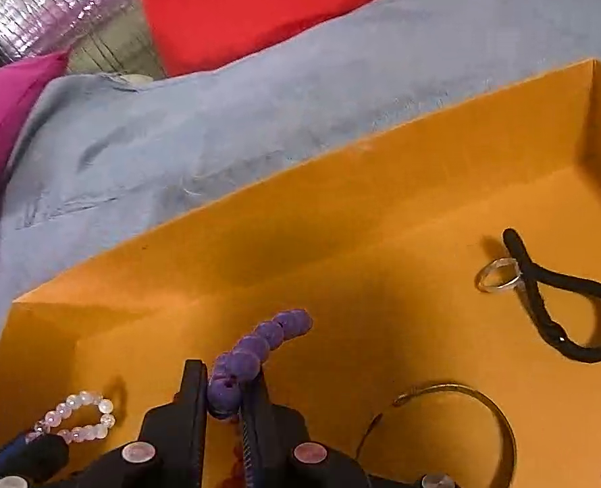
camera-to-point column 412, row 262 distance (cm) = 19.4
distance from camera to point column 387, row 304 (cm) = 18.5
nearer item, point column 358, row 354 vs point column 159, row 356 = point column 358, row 354
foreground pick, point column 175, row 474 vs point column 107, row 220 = point column 175, row 474
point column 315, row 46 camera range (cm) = 39.5
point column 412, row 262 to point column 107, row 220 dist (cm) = 27.7
